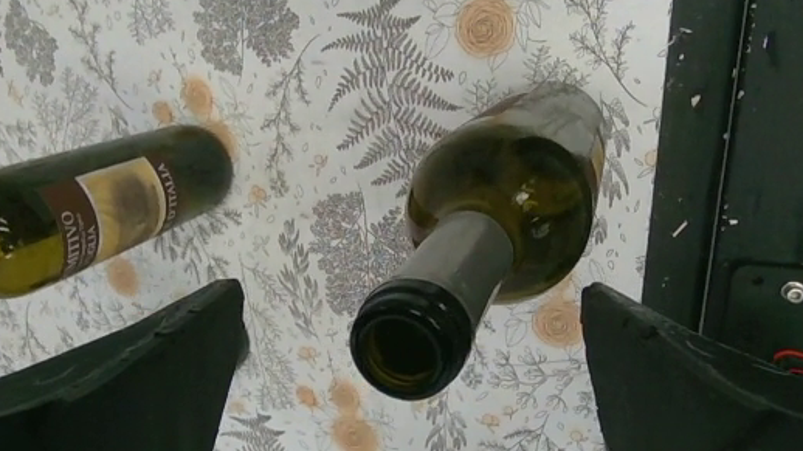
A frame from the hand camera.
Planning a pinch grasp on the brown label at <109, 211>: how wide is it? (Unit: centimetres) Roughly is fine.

5 centimeters

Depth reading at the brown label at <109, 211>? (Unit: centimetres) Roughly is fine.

37 centimeters

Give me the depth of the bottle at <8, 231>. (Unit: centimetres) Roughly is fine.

32 centimeters

